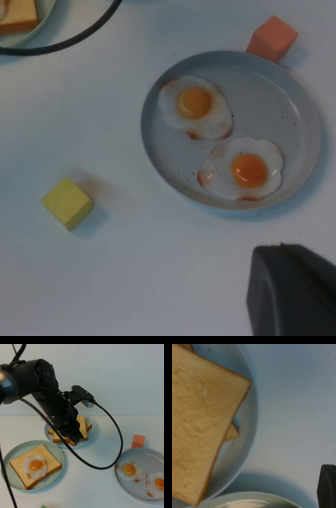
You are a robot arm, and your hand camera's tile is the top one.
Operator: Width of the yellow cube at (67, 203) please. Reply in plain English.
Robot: In reality, the yellow cube at (67, 203) is 4 centimetres wide.
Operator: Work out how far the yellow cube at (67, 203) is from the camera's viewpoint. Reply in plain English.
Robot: In camera coordinates, the yellow cube at (67, 203) has a depth of 40 centimetres.
